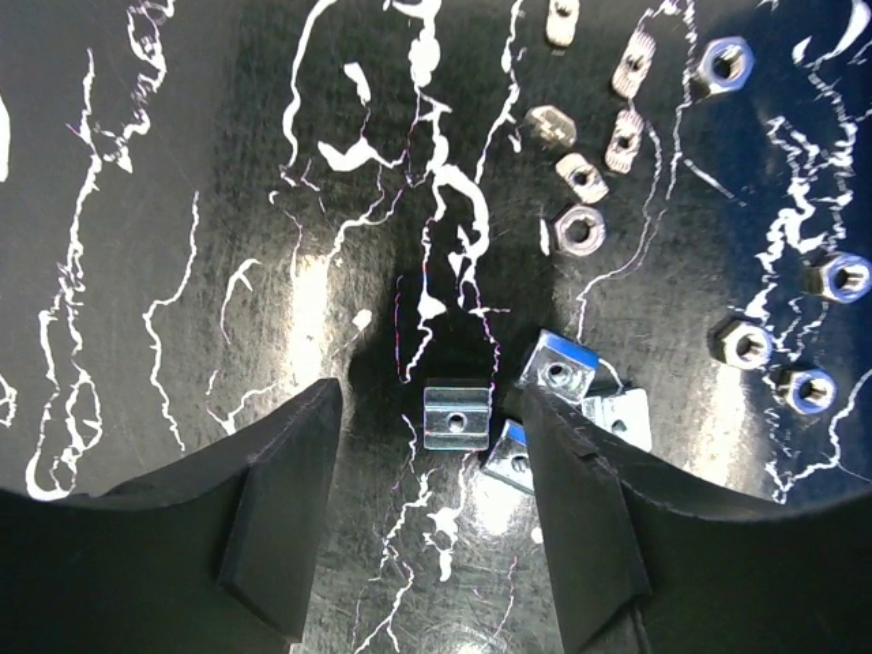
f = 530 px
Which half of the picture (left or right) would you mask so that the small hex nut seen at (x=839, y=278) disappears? Right.
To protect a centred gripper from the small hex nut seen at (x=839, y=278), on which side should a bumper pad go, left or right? Right.
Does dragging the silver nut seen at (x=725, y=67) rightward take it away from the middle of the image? Yes.
